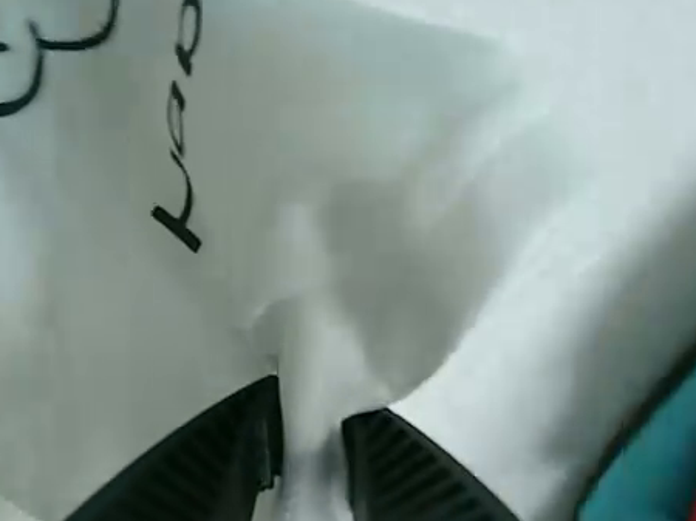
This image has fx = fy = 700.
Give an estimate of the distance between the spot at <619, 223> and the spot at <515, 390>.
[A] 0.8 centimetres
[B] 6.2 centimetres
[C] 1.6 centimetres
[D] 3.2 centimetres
B

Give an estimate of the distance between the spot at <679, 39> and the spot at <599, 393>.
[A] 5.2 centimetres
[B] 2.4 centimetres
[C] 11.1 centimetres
C

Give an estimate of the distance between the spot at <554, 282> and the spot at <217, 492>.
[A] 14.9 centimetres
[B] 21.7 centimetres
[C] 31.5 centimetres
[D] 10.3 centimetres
A

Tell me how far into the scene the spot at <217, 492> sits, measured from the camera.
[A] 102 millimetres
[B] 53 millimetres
A

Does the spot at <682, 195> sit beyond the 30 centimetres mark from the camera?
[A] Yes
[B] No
B

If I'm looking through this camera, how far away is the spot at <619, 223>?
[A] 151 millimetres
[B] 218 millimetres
B

